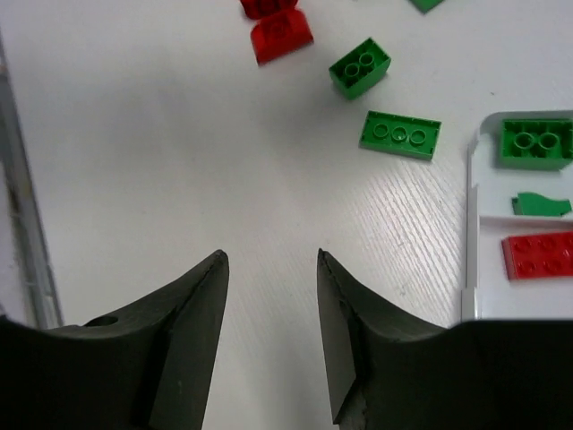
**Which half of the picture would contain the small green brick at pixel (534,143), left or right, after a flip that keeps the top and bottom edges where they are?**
Left

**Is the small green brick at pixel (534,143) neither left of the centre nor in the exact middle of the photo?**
Yes

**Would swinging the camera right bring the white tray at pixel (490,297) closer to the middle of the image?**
Yes

